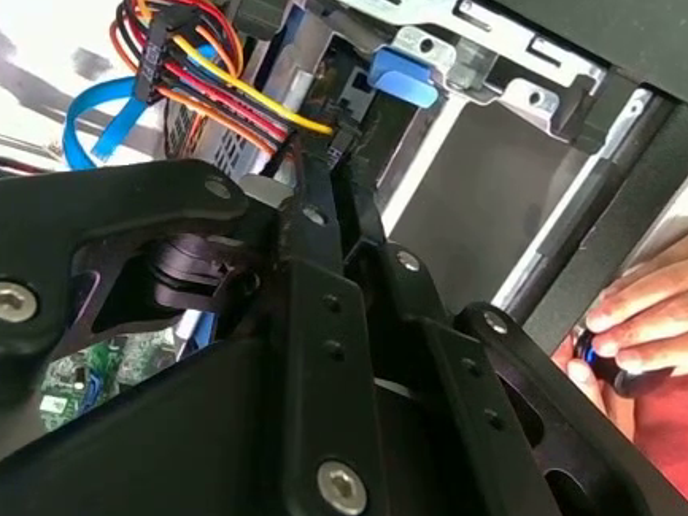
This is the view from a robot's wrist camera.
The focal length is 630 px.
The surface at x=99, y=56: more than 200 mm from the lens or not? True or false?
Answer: true
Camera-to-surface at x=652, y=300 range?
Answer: That's 430 mm.
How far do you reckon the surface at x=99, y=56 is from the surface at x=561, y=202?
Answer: Estimated: 211 mm.
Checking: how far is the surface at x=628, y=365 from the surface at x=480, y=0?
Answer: ~358 mm
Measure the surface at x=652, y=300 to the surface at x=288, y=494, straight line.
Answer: ~419 mm
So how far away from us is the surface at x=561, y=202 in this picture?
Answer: Close to 182 mm.
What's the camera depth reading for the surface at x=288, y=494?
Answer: The surface at x=288, y=494 sits about 64 mm away.
